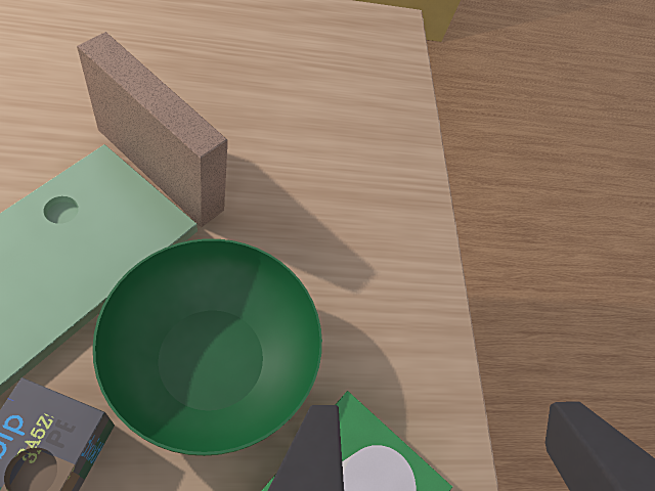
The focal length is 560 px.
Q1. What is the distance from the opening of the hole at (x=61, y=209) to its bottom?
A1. About 8mm.

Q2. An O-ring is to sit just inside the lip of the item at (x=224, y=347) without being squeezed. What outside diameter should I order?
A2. About 130mm.

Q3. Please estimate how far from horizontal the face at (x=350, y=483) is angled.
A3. About 0°.

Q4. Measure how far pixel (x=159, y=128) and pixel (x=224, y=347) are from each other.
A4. About 150mm.

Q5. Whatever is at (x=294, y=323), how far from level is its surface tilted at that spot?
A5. About 51°.

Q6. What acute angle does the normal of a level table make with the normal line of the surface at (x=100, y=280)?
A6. About 0°.

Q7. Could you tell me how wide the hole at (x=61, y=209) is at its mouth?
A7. About 23mm.

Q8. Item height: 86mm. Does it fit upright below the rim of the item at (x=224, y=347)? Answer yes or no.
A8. No.

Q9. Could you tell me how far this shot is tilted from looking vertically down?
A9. About 30°.

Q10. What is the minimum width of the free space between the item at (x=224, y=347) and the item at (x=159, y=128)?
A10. About 35mm.

